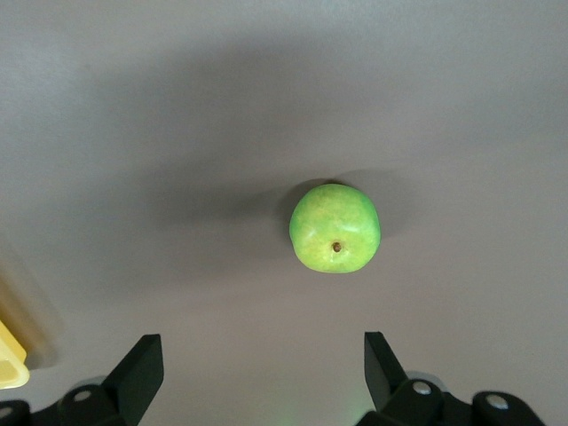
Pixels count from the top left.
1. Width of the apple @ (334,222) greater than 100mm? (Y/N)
N.
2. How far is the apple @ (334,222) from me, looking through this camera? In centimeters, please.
About 28.7cm.
